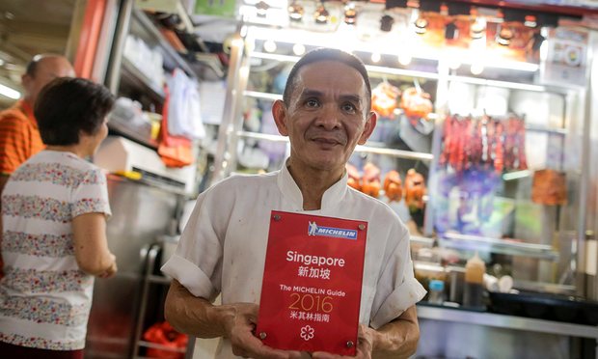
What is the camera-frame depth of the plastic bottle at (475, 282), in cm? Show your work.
Edge pixels: (475, 254), (473, 310)
True size across the line of sight ≈ 37.2 cm
Apparent size = √((475 - 473)² + (310 - 254)²) = 56 px
Focal length ≈ 440 px
Depth = focal length · true size / apparent size = 440 · 37.2 / 56 = 292.3 cm
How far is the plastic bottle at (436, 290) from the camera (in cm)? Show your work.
Edge pixels: (436, 279), (436, 304)
True size across the line of sight ≈ 16.8 cm
Apparent size = 304 - 279 = 25 px
Depth = focal length · true size / apparent size = 440 · 16.8 / 25 = 295.7 cm
